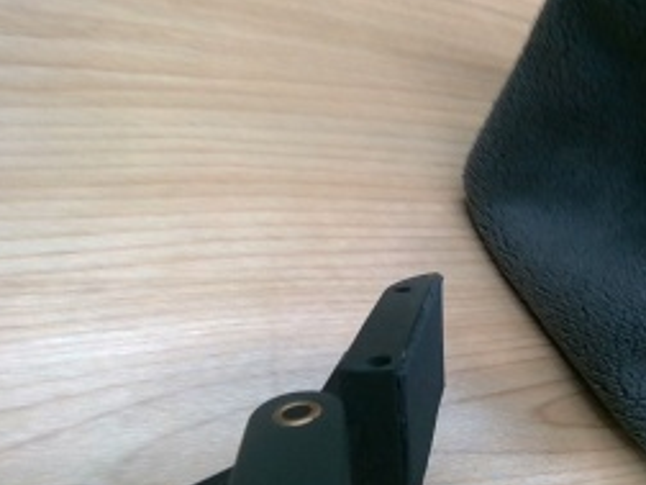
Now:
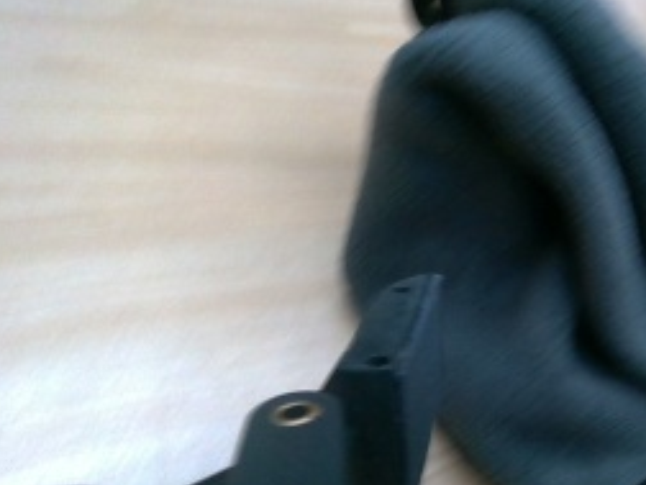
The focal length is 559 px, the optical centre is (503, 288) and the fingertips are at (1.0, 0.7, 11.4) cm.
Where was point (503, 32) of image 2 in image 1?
out of view
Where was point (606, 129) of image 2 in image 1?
out of view
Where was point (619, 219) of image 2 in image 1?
out of view
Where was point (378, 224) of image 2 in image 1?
[520, 123]
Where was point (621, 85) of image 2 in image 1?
out of view
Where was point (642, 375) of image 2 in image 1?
out of view
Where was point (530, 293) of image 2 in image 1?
out of view
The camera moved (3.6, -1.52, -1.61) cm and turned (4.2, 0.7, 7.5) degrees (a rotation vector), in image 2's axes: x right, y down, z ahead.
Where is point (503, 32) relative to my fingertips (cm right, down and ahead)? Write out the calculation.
Same point in image 1: out of view, so can't triangulate
Estimated depth ≈ 13.7 cm
Right of the camera = (x − centre x) × depth ÷ focal length = (503 − 503) × 13.7 ÷ 559 = 0.0 cm
Down from the camera = (y − centre y) × depth ÷ focal length = (32 − 288) × 13.7 ÷ 559 = -6.3 cm
From the fingertips = (right, down, depth) − fingertips = (0.0, -6.3, 13.7) − (1.0, 0.7, 11.4) = (-1.0, -7.0, 2.3) cm
Between the fingers? no
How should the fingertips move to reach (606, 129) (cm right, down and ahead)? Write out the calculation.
Same point in image 1: out of view, so can't triangulate
Estimated depth ≈ 14.7 cm
Right of the camera = (x − centre x) × depth ÷ focal length = (606 − 503) × 14.7 ÷ 559 = 2.7 cm
Down from the camera = (y − centre y) × depth ÷ focal length = (129 − 288) × 14.7 ÷ 559 = -4.2 cm
From the fingertips = (right, down, depth) − fingertips = (2.7, -4.2, 14.7) − (1.0, 0.7, 11.4) = (1.7, -4.9, 3.3) cm
Between the fingers? no
